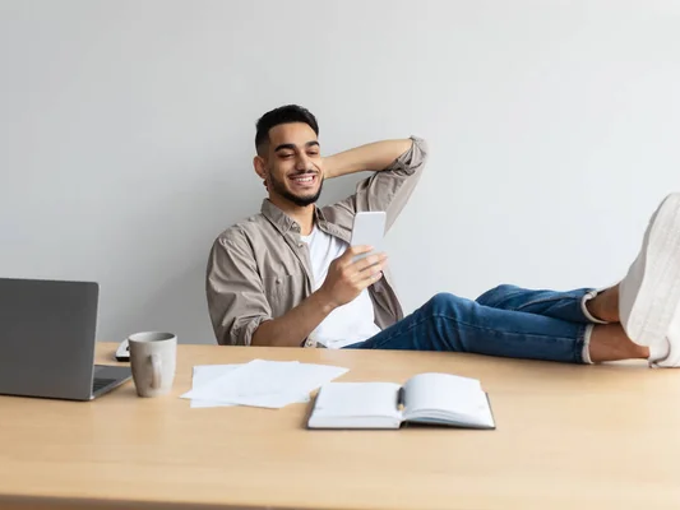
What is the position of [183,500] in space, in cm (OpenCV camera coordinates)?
(-16, 25, 75)

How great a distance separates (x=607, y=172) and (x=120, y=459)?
6.09 feet

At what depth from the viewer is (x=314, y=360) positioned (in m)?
1.36

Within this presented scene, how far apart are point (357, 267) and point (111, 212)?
3.74 feet

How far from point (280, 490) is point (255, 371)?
19.9 inches

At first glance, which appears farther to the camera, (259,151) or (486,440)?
(259,151)

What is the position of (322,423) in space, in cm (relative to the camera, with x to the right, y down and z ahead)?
(-2, 23, 97)

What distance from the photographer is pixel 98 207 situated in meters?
2.43

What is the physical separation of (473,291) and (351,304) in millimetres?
495

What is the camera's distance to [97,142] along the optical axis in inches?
94.5

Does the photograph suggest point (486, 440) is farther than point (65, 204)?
No

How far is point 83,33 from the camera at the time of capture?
2.37 m

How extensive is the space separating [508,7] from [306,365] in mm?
1453

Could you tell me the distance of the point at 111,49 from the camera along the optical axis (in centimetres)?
236

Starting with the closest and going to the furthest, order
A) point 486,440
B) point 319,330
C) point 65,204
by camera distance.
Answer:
point 486,440
point 319,330
point 65,204

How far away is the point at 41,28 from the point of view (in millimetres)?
2380

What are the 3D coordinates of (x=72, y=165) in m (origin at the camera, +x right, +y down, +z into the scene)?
(-0.90, -0.30, 2.42)

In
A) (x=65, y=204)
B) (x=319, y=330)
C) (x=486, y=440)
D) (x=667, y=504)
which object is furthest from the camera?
(x=65, y=204)

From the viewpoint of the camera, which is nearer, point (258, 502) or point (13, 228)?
point (258, 502)

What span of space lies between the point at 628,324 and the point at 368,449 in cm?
58

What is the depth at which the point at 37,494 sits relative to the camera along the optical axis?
2.51 feet

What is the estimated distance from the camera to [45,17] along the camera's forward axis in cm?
238

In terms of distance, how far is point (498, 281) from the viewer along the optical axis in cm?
235
